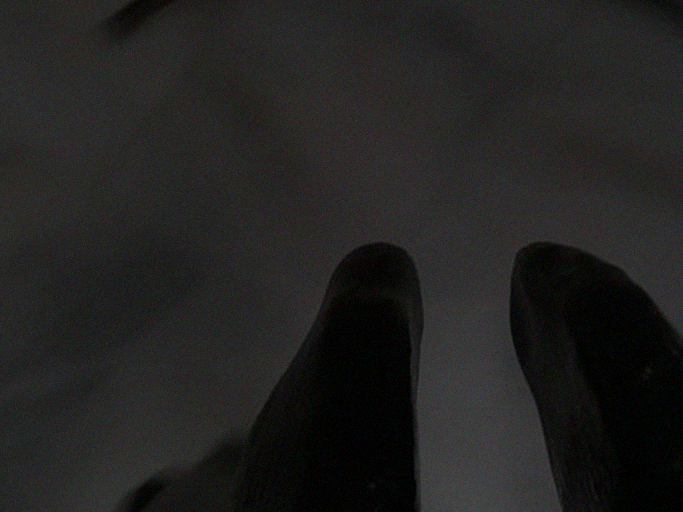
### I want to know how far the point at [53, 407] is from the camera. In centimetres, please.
67 cm.

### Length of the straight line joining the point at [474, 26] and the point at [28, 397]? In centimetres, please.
59 cm.

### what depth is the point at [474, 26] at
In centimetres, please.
74 cm.

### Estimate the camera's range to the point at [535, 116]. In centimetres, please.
72 cm.

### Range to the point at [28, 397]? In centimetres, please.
67 cm.

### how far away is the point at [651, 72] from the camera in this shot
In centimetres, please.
73 cm.

